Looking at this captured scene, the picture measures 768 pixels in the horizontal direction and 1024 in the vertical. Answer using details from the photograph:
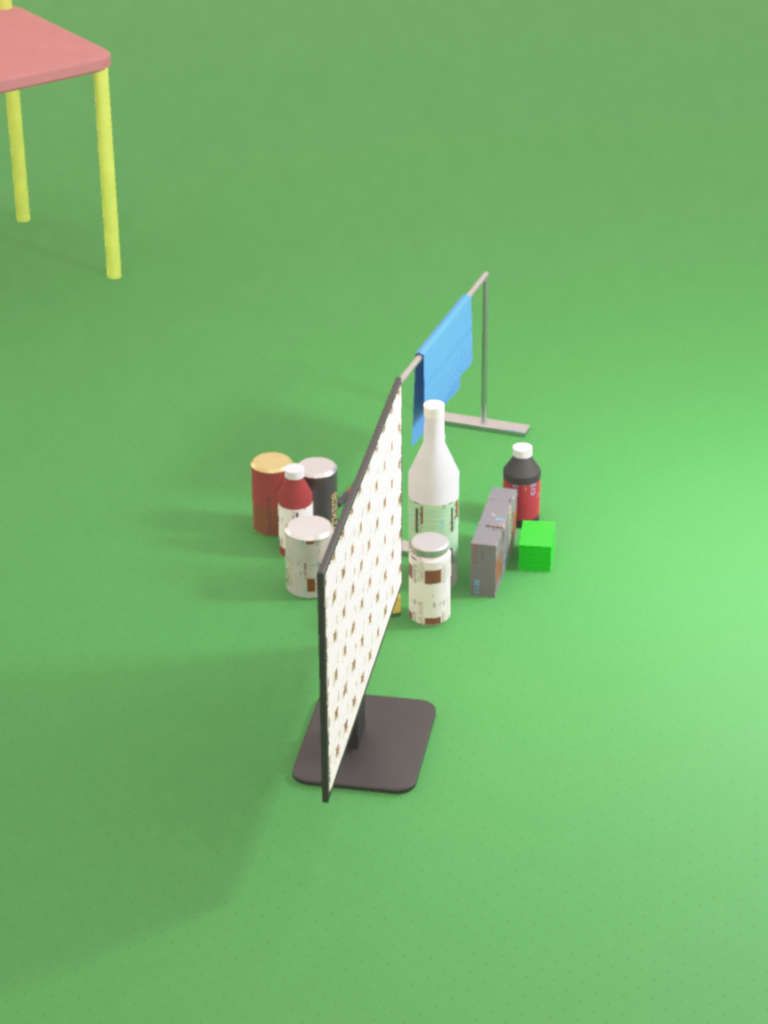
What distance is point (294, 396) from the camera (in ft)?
13.536

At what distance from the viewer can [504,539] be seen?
354.4cm

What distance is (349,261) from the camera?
4669 mm

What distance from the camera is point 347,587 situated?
2.897 metres

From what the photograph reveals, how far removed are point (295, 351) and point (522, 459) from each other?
0.775m

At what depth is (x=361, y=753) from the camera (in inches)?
123.43

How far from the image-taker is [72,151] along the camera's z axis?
5.241 meters

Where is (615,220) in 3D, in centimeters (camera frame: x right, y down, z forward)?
(49.0, -61.7, 485.6)

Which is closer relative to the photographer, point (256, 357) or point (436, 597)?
point (436, 597)

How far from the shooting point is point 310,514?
3.596 m

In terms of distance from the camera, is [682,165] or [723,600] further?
[682,165]

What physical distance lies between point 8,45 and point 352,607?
6.340 ft

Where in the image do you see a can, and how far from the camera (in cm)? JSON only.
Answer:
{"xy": [305, 553], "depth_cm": 346.7}

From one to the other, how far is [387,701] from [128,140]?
2420 mm

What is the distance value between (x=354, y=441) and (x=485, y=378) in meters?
0.251

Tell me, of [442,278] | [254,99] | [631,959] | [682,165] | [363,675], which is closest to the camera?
[631,959]

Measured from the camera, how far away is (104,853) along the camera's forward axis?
2960 millimetres

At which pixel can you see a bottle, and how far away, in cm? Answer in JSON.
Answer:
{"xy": [524, 483], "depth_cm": 365.9}

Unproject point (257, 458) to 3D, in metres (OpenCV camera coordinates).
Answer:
(-0.202, -0.085, 3.654)
